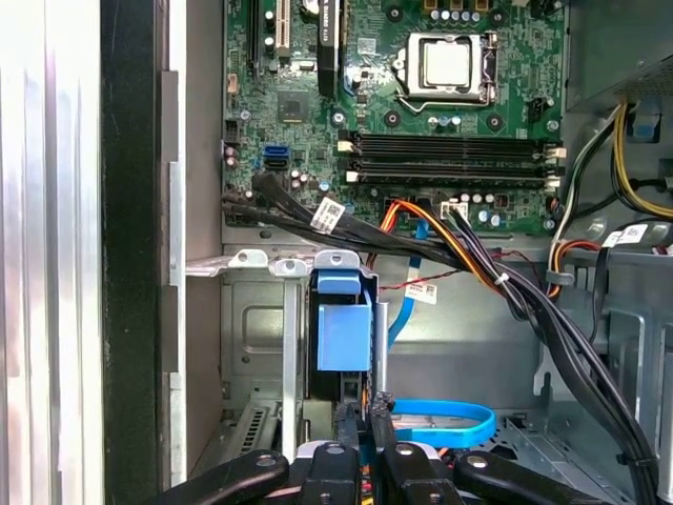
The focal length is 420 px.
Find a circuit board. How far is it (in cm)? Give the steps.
Position in the image: (277, 105)
Edges: (225, 108), (560, 118)
Span in the image = √((560 − 225)² + (118 − 108)²) = 335 px
Physical span ≈ 24.2 cm
Depth = focal length × physical span / span in the image = 420 × 24.2 / 335 = 30.3 cm
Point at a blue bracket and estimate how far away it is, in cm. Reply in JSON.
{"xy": [468, 437], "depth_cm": 16.2}
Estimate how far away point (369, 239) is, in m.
0.237
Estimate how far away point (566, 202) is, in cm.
30.6
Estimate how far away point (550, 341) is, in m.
0.224
